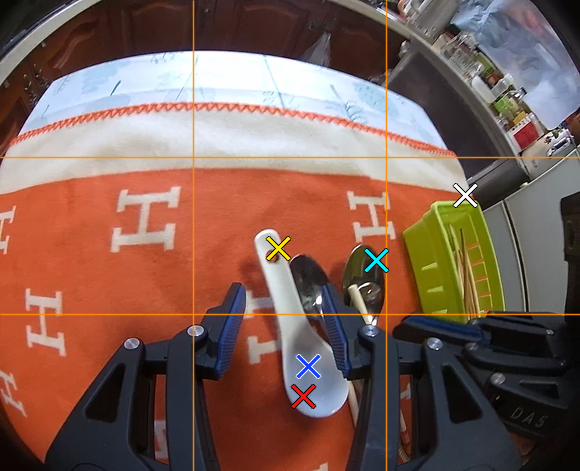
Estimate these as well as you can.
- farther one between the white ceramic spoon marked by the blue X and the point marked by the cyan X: The point marked by the cyan X
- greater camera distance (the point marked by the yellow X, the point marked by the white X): The point marked by the white X
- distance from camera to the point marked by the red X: 104 mm
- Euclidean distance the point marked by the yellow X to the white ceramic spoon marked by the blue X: 73 mm
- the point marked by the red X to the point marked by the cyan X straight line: 100 mm
